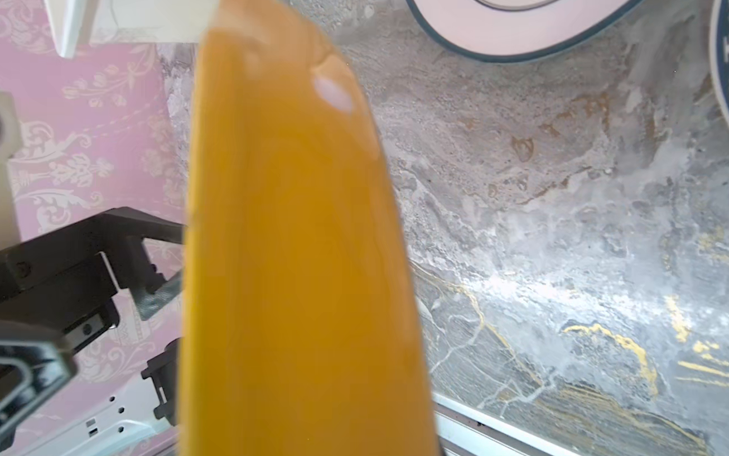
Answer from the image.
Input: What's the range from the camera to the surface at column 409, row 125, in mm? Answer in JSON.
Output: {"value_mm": 297}
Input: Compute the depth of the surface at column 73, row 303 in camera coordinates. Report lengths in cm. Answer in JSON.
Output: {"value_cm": 21.0}
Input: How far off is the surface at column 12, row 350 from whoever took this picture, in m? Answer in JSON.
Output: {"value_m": 0.121}
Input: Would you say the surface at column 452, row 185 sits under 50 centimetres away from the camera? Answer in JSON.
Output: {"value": true}
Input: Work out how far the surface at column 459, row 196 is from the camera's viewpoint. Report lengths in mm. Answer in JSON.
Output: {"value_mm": 280}
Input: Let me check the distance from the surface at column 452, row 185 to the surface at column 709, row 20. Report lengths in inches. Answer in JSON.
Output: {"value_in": 6.2}
